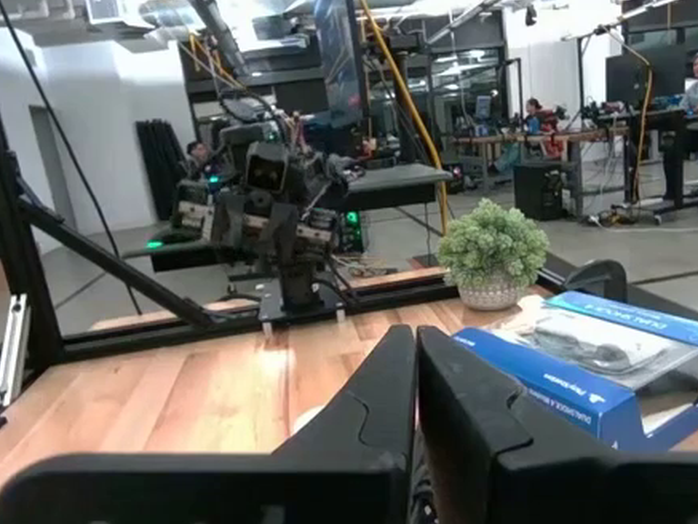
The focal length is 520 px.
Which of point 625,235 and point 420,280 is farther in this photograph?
point 625,235

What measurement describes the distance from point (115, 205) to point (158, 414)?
5211mm

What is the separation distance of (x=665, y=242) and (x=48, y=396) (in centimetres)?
376.8

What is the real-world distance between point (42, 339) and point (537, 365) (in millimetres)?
667

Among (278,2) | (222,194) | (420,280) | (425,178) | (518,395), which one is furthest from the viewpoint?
(278,2)

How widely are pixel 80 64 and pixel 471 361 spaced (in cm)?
581.9

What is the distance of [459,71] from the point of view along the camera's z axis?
506.6cm

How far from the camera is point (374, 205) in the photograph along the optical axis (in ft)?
3.89

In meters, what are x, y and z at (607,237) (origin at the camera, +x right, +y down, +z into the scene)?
(1.920, -0.184, 3.724)

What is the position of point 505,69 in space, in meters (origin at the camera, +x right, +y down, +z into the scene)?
(1.558, -1.912, 5.012)

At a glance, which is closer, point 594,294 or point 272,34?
point 594,294

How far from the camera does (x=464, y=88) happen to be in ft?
16.76

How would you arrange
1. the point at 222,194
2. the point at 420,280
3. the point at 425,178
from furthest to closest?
the point at 425,178 > the point at 420,280 > the point at 222,194

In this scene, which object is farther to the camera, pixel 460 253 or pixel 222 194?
pixel 460 253

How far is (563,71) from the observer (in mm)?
4961

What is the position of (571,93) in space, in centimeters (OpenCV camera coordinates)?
(221.9, -168.3, 500.7)

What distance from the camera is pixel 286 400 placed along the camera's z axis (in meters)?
0.56

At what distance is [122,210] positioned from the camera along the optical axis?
528.5cm

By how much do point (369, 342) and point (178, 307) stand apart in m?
0.29

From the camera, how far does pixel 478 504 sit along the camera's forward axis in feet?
0.23

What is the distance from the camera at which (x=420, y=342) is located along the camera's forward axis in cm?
9.5

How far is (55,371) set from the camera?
0.71m

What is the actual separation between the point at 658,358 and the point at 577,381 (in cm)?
7.8
